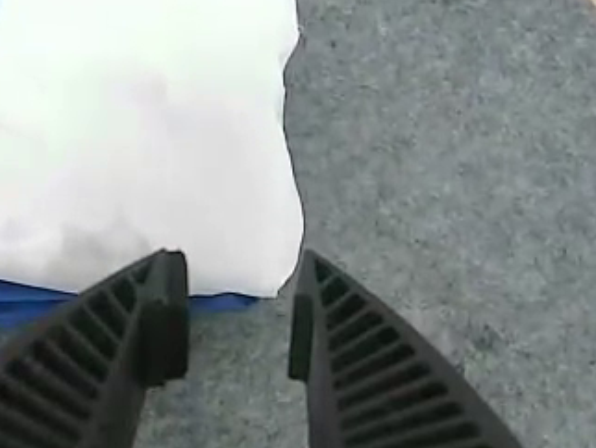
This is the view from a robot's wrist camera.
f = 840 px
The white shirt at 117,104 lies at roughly 30.1 centimetres from the camera.
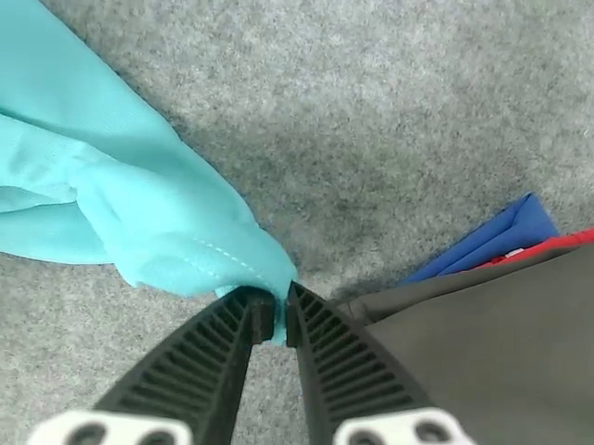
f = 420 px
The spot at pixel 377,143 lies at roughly 24.4 centimetres from the camera.
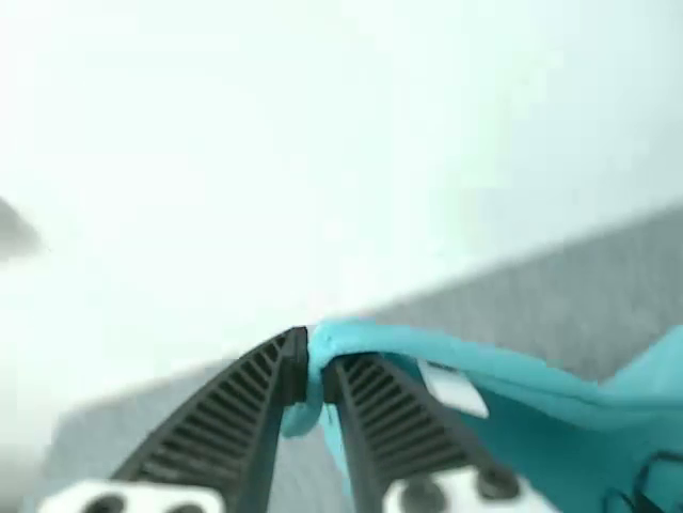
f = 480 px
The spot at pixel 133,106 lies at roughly 32.9 centimetres from the camera.
